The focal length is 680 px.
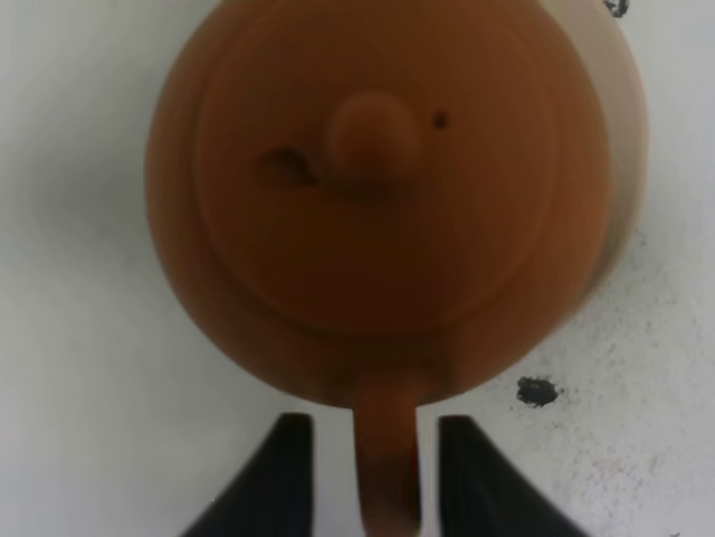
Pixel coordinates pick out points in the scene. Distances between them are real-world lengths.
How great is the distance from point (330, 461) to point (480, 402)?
4.4 centimetres

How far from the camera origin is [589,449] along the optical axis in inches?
6.92

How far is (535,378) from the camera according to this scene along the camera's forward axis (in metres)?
0.176

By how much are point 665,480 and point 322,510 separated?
0.292 feet

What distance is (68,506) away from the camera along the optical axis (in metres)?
0.193

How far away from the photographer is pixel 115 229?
0.608ft

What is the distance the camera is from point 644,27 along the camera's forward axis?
16.7cm

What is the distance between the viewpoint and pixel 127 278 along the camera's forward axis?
0.186 m

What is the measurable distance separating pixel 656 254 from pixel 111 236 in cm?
14.2

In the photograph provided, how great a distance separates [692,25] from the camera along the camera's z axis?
165mm

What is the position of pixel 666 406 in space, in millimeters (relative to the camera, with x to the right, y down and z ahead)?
(78, 35, 173)

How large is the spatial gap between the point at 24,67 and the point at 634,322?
0.568 ft

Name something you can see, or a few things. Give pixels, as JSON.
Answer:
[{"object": "loop handle", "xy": [387, 459]}, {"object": "brown teapot", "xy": [380, 190]}]

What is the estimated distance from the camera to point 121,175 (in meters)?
0.184

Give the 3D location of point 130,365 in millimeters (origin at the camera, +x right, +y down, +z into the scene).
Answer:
(-62, 27, 188)

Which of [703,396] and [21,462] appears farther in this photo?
[21,462]
